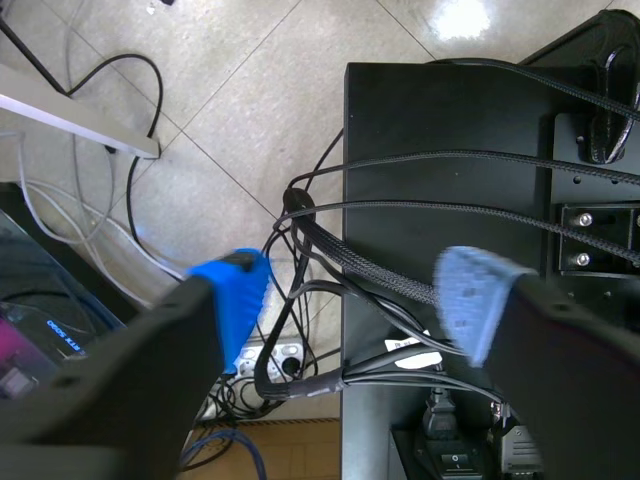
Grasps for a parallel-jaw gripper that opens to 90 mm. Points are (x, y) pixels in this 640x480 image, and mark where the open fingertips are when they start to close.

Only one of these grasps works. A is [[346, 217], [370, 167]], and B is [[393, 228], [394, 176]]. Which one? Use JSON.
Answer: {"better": "B", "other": "slips"}

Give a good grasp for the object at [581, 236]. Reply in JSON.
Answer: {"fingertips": [[425, 225], [431, 184]]}

